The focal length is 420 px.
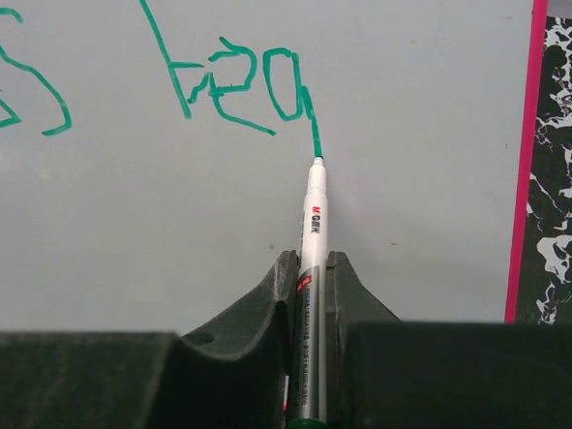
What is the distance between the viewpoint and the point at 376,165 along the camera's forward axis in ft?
0.628

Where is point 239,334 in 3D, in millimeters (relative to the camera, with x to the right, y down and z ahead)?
(-8, 22, 78)

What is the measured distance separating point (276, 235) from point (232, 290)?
4.5cm

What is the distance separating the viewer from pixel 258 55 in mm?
175

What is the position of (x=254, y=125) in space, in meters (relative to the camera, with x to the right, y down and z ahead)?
(-0.014, -0.040, 0.190)

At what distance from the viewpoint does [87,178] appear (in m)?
0.212

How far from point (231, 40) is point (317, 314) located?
0.388 feet

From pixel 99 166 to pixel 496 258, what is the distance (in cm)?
20.2

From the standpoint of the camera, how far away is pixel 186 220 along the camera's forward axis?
0.714 ft

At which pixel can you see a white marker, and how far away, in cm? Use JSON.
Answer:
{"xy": [312, 256], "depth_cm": 14.1}

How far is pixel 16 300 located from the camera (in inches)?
10.13

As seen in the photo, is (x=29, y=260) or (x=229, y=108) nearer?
(x=229, y=108)

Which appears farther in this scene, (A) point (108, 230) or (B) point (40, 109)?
(A) point (108, 230)

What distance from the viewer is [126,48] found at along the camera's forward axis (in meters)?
0.180

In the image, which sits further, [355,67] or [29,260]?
[29,260]

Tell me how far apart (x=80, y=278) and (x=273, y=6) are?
177mm

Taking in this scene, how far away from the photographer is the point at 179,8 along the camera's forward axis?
0.170 m

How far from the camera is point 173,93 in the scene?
0.613 ft
